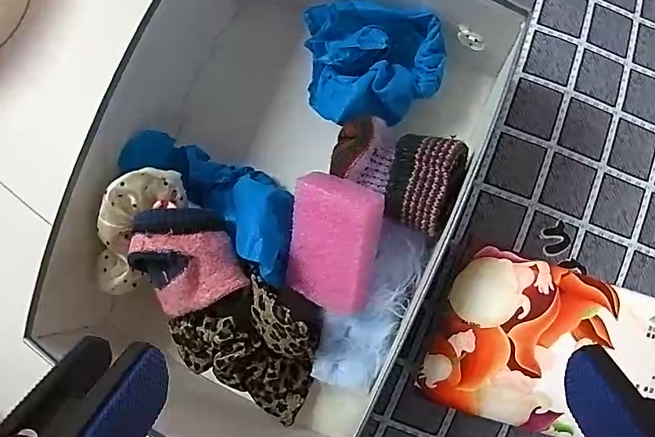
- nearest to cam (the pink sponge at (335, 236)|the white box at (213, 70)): pink sponge
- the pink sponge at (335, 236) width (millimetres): 47
